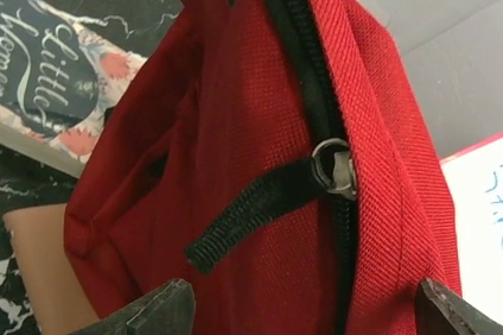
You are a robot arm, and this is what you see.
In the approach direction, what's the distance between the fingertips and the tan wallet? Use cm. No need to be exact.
About 14 cm.
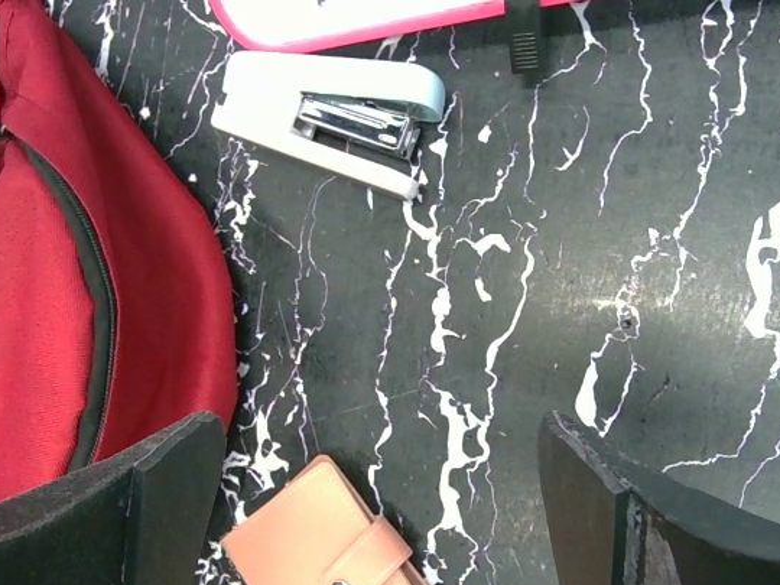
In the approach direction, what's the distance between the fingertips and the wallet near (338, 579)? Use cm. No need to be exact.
About 2 cm.
